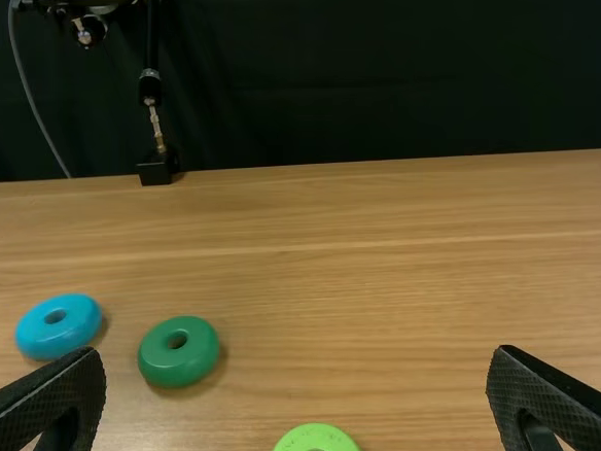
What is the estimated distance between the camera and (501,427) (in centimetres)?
9.0

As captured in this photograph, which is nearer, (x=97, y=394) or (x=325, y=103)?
(x=97, y=394)

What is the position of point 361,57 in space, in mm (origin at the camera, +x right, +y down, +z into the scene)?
(100, -277, 654)

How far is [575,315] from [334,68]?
0.51 meters

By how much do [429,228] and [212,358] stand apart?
274 millimetres

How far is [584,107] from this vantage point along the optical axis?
690mm

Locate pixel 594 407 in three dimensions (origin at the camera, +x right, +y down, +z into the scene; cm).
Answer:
(4.7, 2.9, 6.4)

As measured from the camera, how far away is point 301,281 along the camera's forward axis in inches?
14.73

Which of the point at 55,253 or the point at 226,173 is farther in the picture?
the point at 226,173

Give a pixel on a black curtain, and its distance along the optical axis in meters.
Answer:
[382,67], 0.661 meters

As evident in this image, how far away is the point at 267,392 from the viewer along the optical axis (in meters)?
0.27

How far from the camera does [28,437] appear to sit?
2.74 inches

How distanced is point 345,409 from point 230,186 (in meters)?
0.38

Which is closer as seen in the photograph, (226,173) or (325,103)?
(226,173)

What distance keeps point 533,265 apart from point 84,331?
0.40 meters

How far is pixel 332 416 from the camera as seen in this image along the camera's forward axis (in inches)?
9.98

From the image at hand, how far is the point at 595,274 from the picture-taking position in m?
0.36

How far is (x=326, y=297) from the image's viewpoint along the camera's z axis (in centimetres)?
35.3
